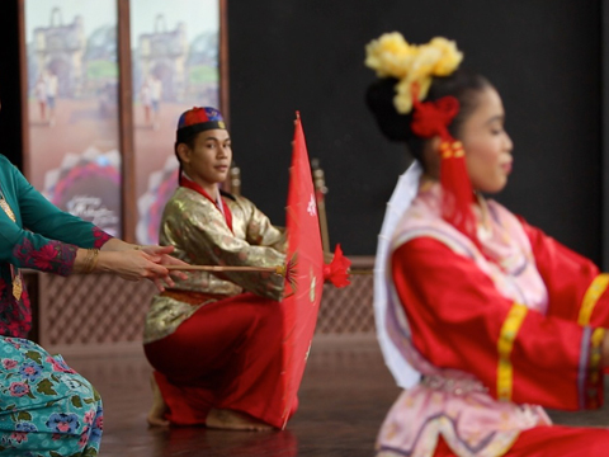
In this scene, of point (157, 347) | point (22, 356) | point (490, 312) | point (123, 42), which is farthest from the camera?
point (123, 42)

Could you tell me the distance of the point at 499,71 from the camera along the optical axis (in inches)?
563

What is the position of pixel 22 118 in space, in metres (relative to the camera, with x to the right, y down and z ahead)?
(-1.55, -0.60, 11.97)

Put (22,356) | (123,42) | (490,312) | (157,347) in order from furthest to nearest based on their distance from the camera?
(123,42)
(157,347)
(22,356)
(490,312)

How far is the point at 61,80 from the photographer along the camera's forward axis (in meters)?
12.1

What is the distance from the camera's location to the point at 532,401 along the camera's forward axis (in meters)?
3.16

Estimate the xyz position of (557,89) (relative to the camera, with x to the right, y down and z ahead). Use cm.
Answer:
(167, -92, 1441)

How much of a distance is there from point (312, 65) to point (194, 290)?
6414 millimetres

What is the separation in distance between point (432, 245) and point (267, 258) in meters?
3.69

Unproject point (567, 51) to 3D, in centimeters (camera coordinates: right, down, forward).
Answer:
(173, -117, 1440)

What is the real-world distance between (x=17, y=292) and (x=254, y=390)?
6.72 feet

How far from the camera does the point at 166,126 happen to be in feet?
41.0

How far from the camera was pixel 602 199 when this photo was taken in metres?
14.4

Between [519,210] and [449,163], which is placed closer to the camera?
[449,163]

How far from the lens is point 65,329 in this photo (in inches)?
489

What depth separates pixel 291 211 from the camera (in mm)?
5130

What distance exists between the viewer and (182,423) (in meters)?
7.51

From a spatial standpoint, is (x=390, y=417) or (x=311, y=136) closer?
(x=390, y=417)

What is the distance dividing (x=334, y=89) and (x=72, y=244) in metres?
8.30

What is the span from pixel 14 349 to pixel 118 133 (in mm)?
7320

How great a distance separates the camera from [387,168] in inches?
545

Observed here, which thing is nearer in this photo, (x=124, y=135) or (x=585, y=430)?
(x=585, y=430)

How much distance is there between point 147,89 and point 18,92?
740mm
